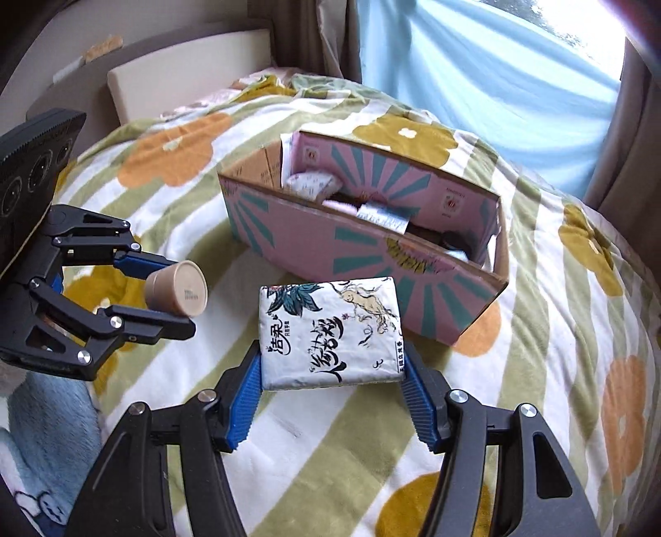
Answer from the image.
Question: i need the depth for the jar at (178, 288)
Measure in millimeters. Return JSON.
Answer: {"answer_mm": 122}

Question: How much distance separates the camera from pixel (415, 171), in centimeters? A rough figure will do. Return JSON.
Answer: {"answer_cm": 30}

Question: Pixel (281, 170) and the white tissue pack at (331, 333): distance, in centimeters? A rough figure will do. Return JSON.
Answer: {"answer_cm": 31}

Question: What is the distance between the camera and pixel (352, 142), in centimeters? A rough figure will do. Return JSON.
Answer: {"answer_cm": 32}

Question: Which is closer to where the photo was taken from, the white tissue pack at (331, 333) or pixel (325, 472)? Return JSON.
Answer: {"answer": "white tissue pack at (331, 333)"}

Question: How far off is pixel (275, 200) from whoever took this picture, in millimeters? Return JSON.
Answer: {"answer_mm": 225}

